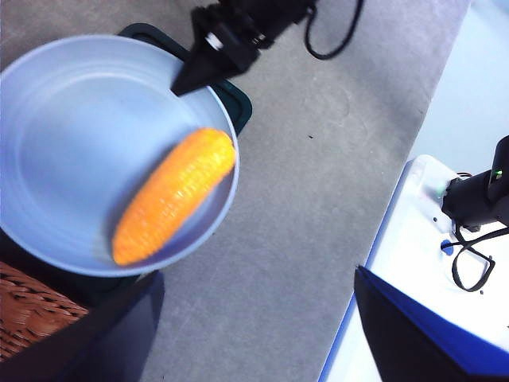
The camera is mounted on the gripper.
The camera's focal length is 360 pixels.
The camera sees the plate at a depth of 30.4 centimeters.
The corn is approximately 4.6 centimeters in width.
At full length, the corn measures close to 14.2 centimeters.
The corn lies at roughly 29.7 centimeters from the camera.
